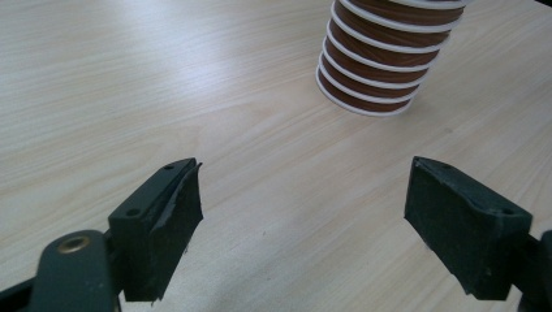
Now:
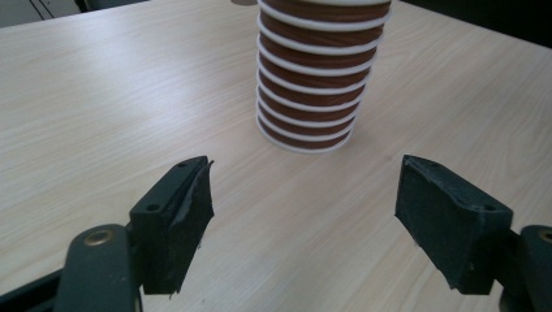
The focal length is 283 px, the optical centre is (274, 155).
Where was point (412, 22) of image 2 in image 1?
out of view
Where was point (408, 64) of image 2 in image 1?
[473, 41]
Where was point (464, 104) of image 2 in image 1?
[534, 87]
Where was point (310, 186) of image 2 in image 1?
[367, 146]
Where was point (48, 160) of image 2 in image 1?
[115, 92]
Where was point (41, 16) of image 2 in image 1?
out of view
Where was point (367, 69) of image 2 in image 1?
[447, 30]
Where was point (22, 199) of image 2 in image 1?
[94, 124]
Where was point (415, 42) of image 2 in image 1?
[483, 19]
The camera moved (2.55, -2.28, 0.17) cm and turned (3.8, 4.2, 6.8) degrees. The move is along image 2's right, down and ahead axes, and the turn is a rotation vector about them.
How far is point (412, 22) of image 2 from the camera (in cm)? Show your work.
Same point in image 1: out of view, so can't triangulate
Depth by eye ≈ 45.2 cm
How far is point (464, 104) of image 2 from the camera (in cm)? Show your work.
Same point in image 1: (534, 87)
Lens distortion: small
Without the rotation = (534, 87) rotated by (-3.8, -4.2, -6.8) degrees = (487, 83)
Disparity in x = 487 − 464 = 23 px
Pixels from centre = 487 − 274 = 213 px
Depth = (focal length × move right − pixels from centre × move ahead) / disparity = (283 × 2.55 − 213 × 0.17) / 23 = (721.65 − 36.21) / 23 = 685.44 / 23 = 29.8 cm
